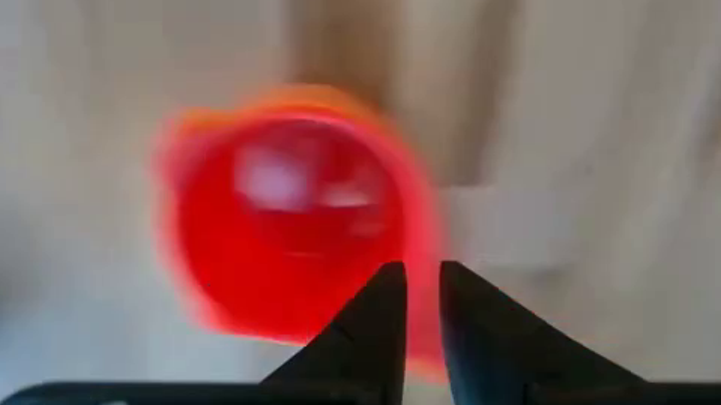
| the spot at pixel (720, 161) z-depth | 210mm |
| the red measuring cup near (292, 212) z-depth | 188mm |
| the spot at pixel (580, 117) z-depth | 199mm |
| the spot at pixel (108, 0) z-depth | 173mm |
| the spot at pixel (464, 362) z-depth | 83mm |
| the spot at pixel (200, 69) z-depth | 184mm |
